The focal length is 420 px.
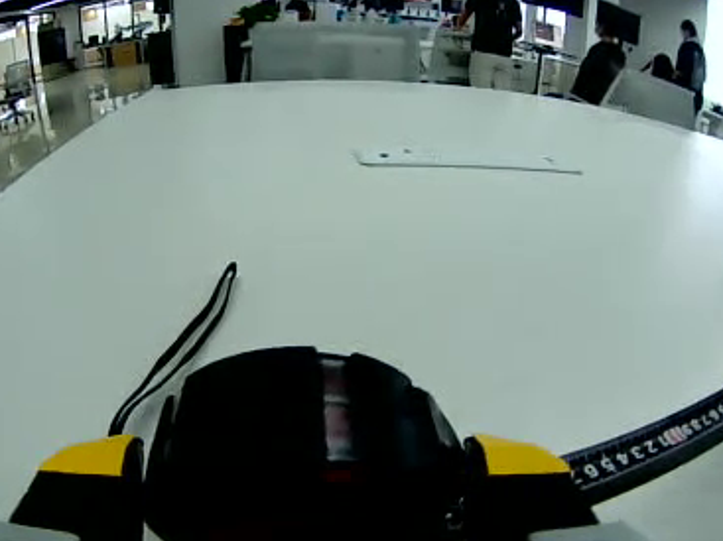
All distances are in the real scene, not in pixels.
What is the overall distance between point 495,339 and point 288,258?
14.5 centimetres

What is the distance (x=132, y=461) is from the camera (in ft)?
0.270

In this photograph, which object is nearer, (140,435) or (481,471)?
(481,471)

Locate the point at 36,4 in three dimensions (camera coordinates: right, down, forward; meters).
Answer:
(-4.844, -4.037, 3.858)

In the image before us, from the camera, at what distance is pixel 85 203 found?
0.339m

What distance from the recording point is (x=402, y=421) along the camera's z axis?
0.298 ft

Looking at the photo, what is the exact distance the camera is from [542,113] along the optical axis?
0.803 m

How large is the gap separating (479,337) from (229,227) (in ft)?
0.666

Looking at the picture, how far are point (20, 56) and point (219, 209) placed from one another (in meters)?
6.377

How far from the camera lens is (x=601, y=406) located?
0.602ft

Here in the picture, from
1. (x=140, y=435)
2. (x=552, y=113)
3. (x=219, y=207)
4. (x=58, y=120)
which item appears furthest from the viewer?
(x=58, y=120)

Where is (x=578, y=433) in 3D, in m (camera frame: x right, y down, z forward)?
(0.106, 0.079, 0.171)

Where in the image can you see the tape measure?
(298, 433)

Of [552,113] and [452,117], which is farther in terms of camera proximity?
[552,113]

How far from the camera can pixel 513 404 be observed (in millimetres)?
188

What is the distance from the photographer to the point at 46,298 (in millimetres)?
222

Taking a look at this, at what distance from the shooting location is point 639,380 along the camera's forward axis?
0.197 metres

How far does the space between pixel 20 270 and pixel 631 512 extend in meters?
0.412
